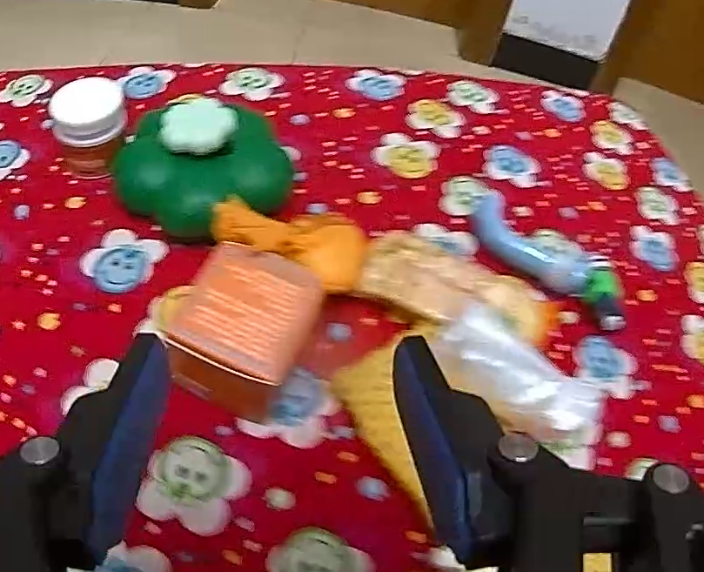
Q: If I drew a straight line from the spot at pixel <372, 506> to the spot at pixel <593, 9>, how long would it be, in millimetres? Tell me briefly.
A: Estimated: 1594 mm.
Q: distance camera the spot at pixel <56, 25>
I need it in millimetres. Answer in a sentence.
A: It's about 1275 mm away.
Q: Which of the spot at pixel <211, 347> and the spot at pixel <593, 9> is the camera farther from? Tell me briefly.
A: Probably the spot at pixel <593, 9>.
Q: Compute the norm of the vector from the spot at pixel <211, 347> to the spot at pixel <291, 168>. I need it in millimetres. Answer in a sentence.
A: That's roughly 130 mm.
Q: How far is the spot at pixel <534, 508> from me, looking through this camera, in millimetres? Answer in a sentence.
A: Its depth is about 70 mm.
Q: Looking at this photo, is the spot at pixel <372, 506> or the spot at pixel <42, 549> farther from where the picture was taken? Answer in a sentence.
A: The spot at pixel <372, 506> is the farther one.
